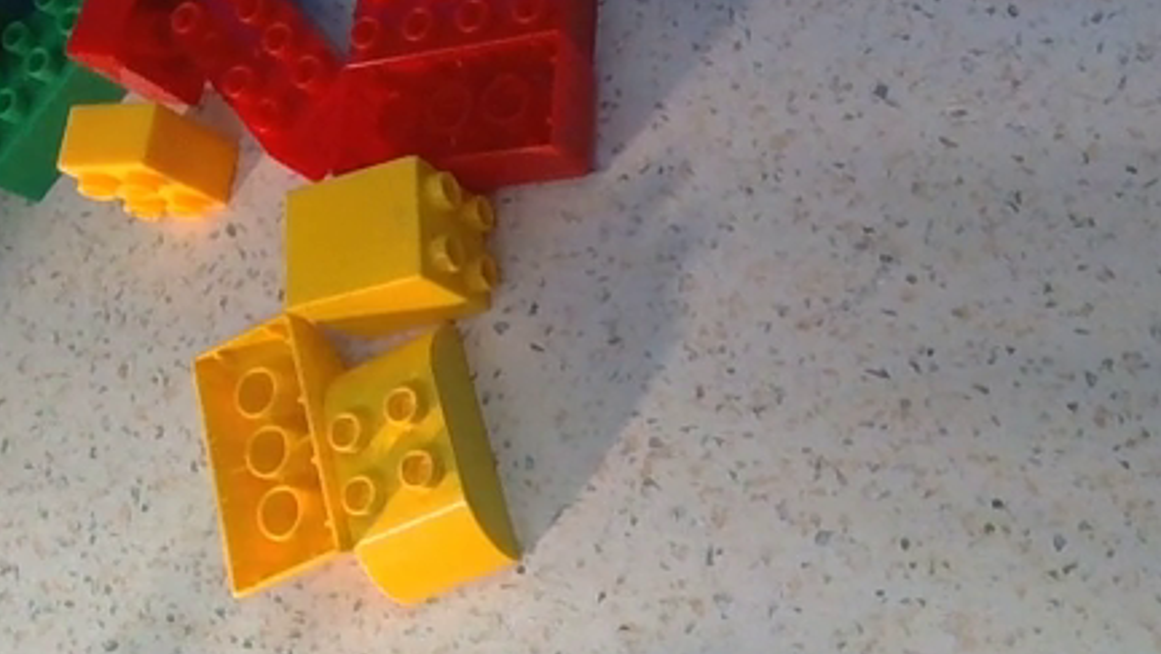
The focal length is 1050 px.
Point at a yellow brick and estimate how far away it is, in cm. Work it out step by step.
Location: (384, 239)
Opposite edges: (289, 255), (484, 238)
Size in the image = sqrt((484 - 289)**2 + (255 - 238)**2) = 196 px
True size ~ 4.7 cm
Distance from the camera = focal length * true size / size in the image = 1050 * 4.7 / 196 = 25.2 cm
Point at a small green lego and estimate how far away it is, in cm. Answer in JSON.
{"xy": [4, 127], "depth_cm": 31.8}
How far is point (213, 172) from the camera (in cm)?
30.0
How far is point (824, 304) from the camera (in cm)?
24.2
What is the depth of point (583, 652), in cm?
24.1
